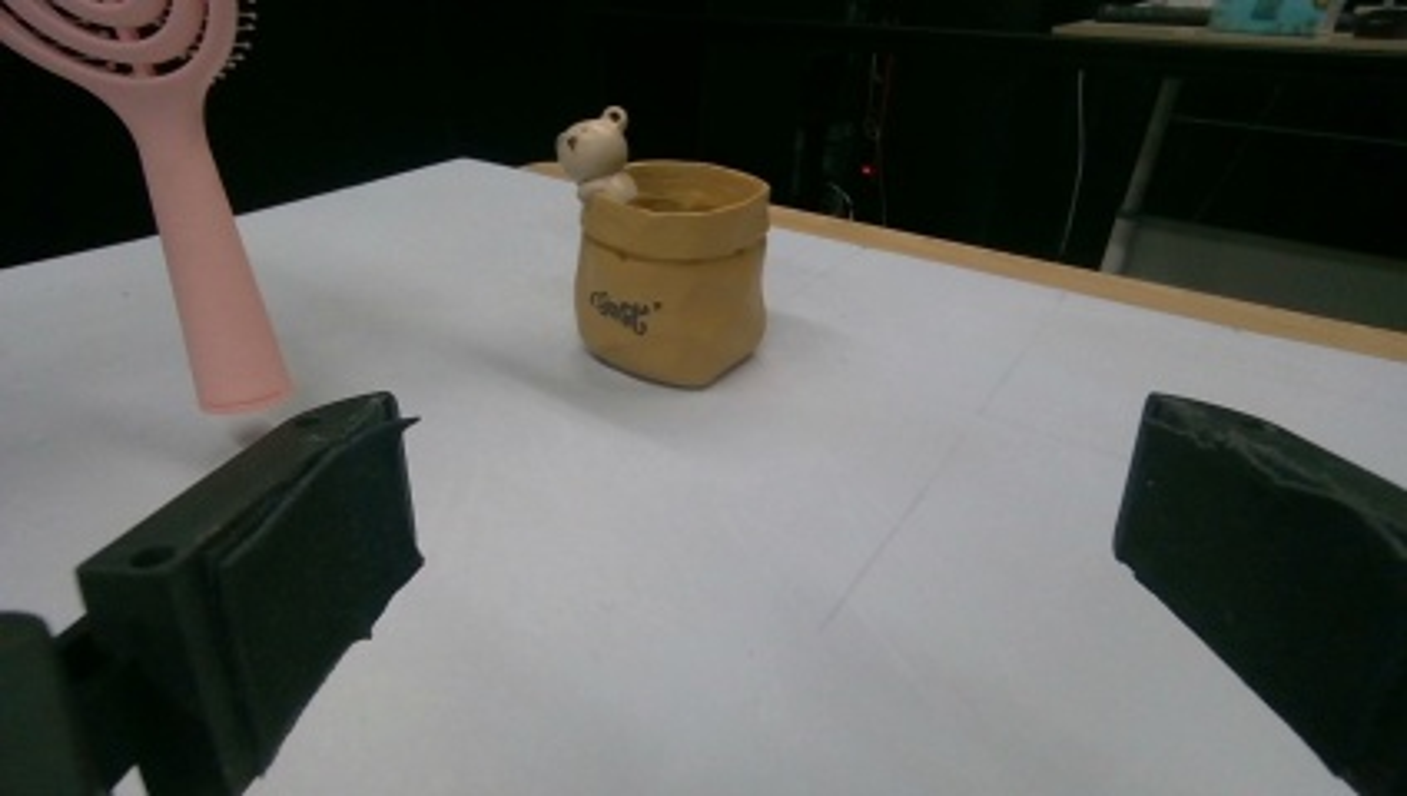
Q: How long is the brush handle near (230, 343), measured along its longest visible side? Round it. Tell me briefly.
A: 10 centimeters end to end.
Q: I want to know how far the pink vented hairbrush near (144, 51) is from the brush handle near (230, 343). Round it. Tell me briefly.
A: approx 9 centimeters
Q: will need to grip the small tan cup near (671, 310), how wide is it
Round it. Tell me briefly.
A: 8 centimeters
